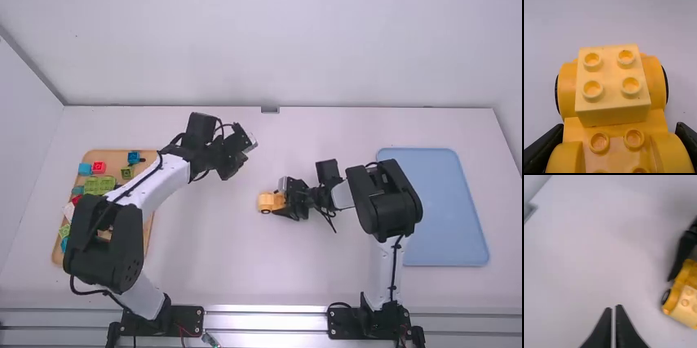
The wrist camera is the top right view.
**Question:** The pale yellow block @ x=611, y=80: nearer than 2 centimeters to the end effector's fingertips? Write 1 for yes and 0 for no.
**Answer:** 0

